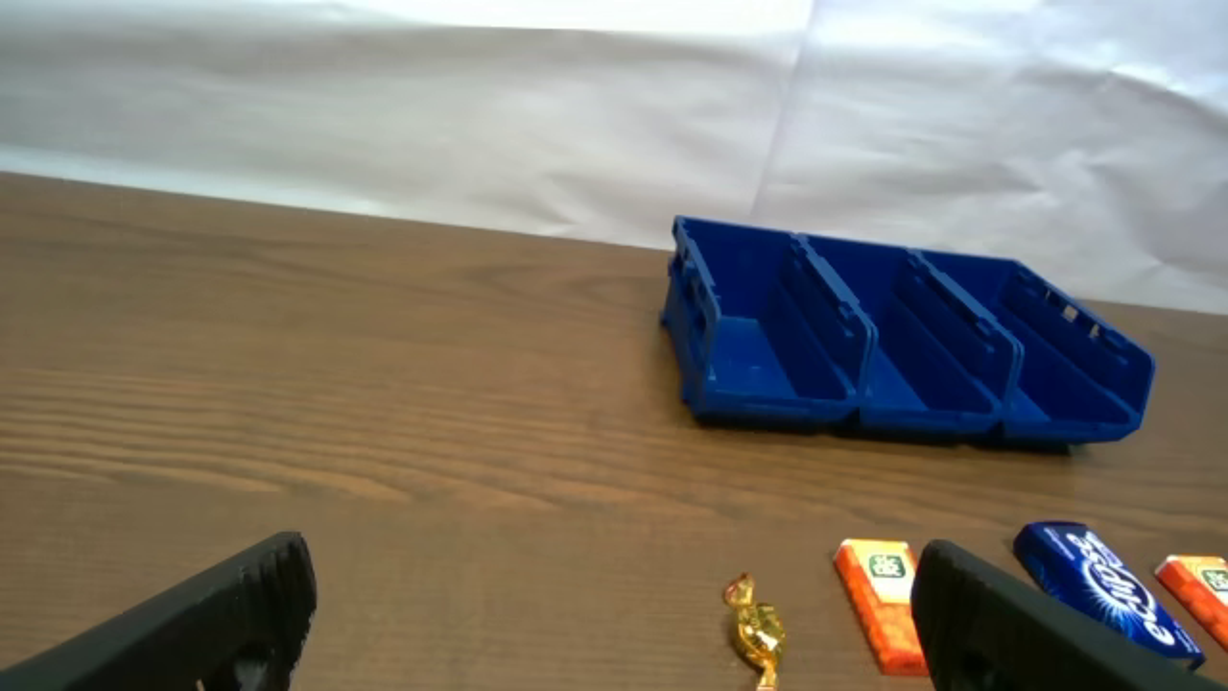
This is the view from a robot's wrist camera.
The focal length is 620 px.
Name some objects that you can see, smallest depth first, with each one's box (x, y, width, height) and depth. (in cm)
- gold wrapped candy: [723, 574, 62, 117], 26.9 cm
- orange tic tac box: [835, 539, 94, 137], 30.0 cm
- blue snack packet: [1013, 522, 192, 148], 31.1 cm
- blue plastic bin: [925, 251, 230, 192], 42.9 cm
- blue plastic bin: [806, 236, 215, 198], 43.7 cm
- blue plastic bin: [662, 217, 211, 209], 50.7 cm

